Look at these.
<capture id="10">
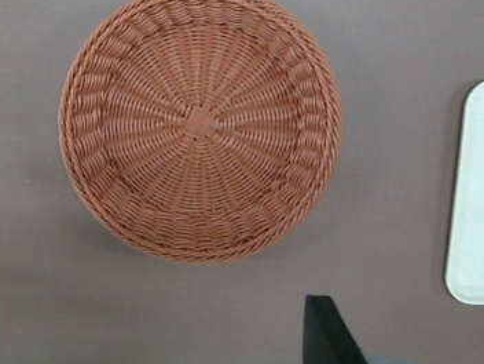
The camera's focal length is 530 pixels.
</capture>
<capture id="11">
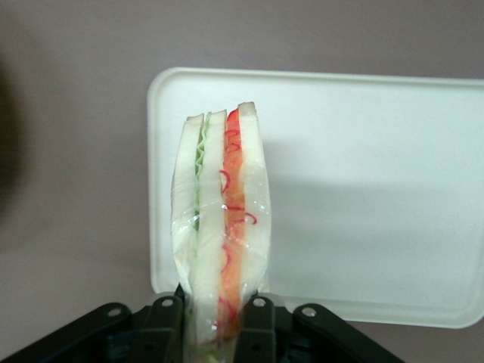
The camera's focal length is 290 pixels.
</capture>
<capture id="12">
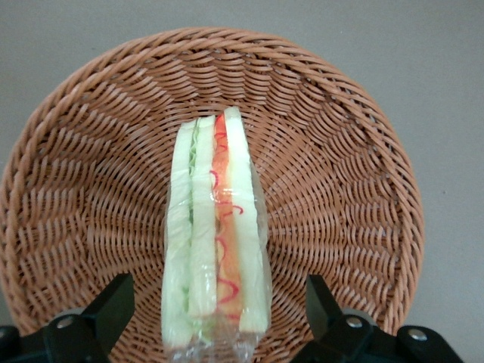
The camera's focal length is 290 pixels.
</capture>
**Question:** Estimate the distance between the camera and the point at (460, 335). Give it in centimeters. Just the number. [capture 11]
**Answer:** 34.1

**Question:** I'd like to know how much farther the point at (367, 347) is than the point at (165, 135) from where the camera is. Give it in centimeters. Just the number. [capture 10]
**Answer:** 9.4

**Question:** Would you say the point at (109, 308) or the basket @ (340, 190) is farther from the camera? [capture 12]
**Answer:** basket @ (340, 190)

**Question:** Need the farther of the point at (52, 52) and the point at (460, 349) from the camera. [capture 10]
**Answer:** point at (460, 349)

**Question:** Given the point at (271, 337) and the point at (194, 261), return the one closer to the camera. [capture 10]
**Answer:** point at (194, 261)

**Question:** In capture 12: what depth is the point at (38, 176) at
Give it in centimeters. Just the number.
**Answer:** 20.1

